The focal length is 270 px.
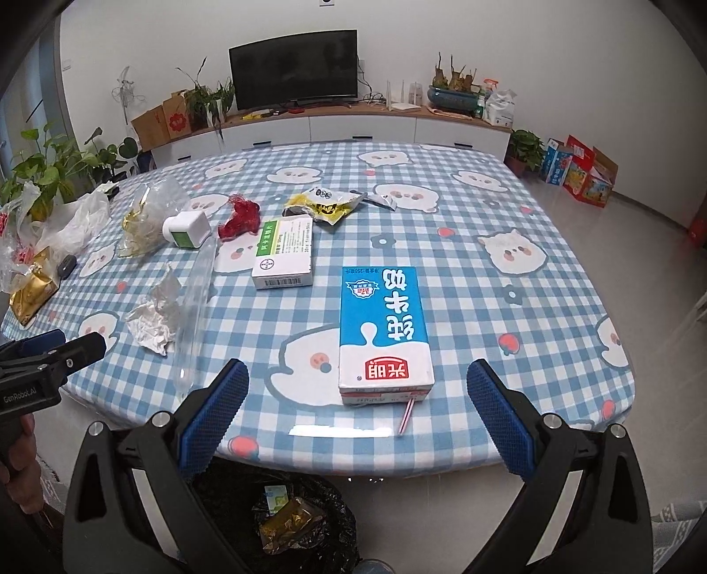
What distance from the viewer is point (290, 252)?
0.906 ft

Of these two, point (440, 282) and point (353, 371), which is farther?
point (440, 282)

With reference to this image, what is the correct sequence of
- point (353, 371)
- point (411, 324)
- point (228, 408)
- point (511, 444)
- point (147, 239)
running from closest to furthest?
point (511, 444) < point (228, 408) < point (353, 371) < point (411, 324) < point (147, 239)

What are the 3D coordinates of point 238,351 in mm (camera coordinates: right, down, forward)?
(-111, 58, 226)

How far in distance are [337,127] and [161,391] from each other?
4.724 ft

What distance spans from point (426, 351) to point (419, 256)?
0.149 metres

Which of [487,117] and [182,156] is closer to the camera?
[487,117]

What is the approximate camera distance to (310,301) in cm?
26.4

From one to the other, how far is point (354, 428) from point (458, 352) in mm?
112

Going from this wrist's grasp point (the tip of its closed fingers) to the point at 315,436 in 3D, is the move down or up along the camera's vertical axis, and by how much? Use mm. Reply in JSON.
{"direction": "down", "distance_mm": 74}

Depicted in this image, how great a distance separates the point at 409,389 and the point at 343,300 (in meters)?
0.083

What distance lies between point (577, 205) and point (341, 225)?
1909 millimetres

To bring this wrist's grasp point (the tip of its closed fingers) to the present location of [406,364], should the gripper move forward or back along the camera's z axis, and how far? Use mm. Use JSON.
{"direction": "forward", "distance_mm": 48}

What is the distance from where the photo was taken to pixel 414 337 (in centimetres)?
19.0

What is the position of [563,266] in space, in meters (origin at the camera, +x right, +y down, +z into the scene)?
(0.280, -0.029, 0.299)

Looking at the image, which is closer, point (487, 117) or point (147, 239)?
point (147, 239)

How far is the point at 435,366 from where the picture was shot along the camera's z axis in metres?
0.218

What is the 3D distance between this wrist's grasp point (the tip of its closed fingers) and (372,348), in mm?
57

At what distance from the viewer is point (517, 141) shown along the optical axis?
1293mm

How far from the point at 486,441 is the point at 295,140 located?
60.98 inches

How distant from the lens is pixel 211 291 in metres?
0.272

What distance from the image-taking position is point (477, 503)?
445 millimetres

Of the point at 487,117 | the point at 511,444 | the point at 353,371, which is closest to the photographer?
the point at 511,444

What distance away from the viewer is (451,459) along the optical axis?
6.55 inches

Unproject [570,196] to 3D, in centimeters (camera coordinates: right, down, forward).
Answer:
(151.0, -65.9, 145.3)

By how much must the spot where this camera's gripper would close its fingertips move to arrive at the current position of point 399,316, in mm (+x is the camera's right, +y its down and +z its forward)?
(28, -15, 74)

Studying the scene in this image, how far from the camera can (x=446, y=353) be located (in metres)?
0.226
